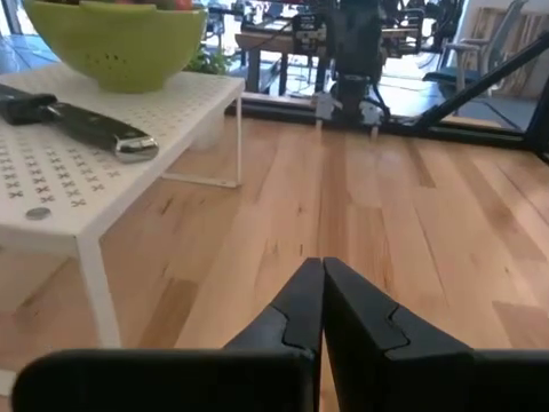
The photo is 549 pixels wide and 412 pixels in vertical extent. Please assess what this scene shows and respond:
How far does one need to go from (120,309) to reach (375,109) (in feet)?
1.876

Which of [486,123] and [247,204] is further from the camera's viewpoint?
[486,123]

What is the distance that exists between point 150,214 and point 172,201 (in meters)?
0.034

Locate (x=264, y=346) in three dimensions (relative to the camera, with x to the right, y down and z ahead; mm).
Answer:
(-1, 22, 58)

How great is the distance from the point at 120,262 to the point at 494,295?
13.84 inches

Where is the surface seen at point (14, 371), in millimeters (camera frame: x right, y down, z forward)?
(-171, 109, 250)

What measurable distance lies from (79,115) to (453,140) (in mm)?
662

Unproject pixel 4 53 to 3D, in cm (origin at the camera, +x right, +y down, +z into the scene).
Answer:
(-283.2, -160.2, 400.4)

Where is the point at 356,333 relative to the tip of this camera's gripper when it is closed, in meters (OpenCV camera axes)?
(0.000, 0.005, -0.038)

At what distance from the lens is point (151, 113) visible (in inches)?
11.79

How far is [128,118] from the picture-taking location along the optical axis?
285 mm

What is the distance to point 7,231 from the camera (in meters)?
0.162

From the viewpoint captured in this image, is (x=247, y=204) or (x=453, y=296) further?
(x=247, y=204)

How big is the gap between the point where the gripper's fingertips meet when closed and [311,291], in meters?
0.030

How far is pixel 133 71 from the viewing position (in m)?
0.318

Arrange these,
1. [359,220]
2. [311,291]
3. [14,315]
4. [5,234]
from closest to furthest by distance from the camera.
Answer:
[311,291]
[5,234]
[14,315]
[359,220]

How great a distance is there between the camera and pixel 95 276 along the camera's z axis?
0.179 m

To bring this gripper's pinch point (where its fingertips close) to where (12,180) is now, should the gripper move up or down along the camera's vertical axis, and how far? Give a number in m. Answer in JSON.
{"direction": "up", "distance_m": 0.033}

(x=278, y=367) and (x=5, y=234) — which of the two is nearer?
(x=278, y=367)

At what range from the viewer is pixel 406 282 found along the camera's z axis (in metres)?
0.347

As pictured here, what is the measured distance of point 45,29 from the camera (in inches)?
11.75

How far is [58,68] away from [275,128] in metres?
0.375

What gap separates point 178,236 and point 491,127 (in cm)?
67.3

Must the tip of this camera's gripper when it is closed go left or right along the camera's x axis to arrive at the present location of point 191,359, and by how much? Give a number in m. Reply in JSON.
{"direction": "left", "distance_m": 0.023}

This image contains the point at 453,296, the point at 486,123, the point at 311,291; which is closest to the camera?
the point at 311,291

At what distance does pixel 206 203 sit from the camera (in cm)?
45.1

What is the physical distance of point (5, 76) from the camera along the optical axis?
360mm
